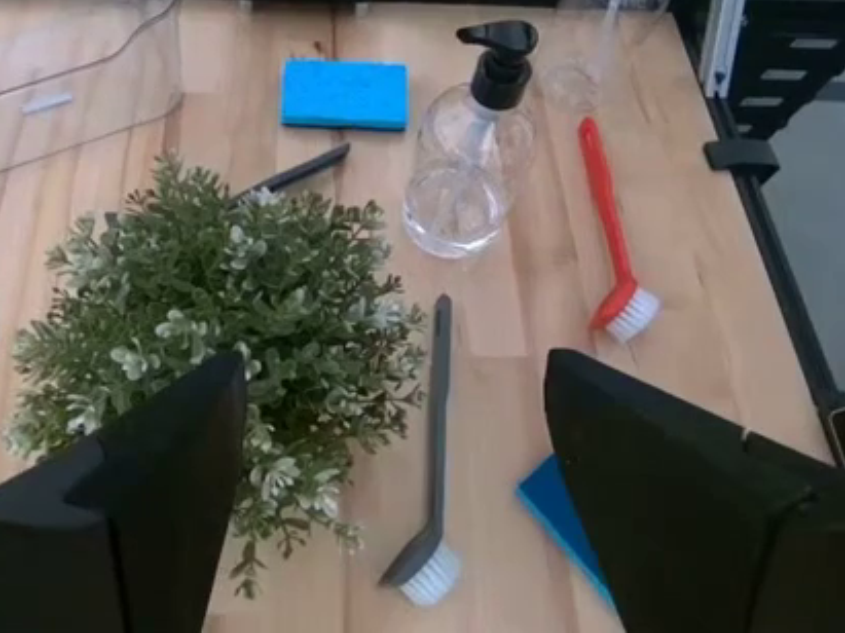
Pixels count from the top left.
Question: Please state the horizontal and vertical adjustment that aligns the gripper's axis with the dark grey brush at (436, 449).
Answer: Right: 5.1 centimetres and down: 19.9 centimetres.

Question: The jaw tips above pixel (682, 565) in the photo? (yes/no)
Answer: Yes.

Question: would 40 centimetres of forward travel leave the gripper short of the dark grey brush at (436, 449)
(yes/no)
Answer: No.

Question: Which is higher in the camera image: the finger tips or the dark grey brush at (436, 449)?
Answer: The finger tips.

